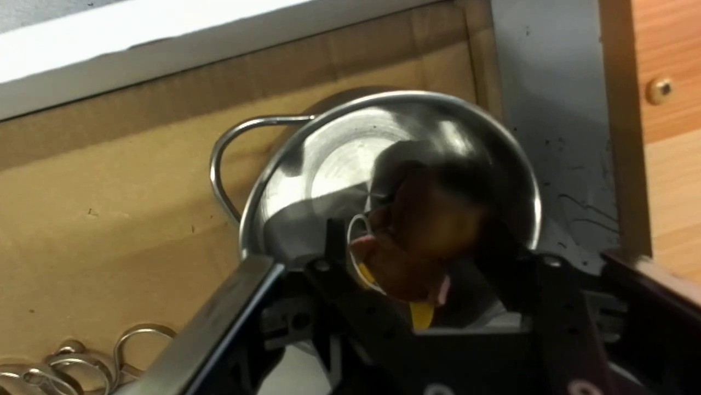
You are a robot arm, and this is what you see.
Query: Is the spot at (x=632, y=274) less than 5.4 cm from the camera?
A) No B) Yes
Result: A
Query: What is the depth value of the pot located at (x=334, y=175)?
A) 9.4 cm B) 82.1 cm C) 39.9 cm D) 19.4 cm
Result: D
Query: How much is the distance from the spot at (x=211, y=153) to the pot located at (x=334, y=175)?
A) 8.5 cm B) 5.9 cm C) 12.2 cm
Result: B
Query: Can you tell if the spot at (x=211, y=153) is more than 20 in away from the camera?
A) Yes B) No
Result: B
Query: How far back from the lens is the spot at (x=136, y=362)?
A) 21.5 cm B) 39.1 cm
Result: A
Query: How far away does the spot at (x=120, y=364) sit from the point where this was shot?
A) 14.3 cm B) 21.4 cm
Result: B
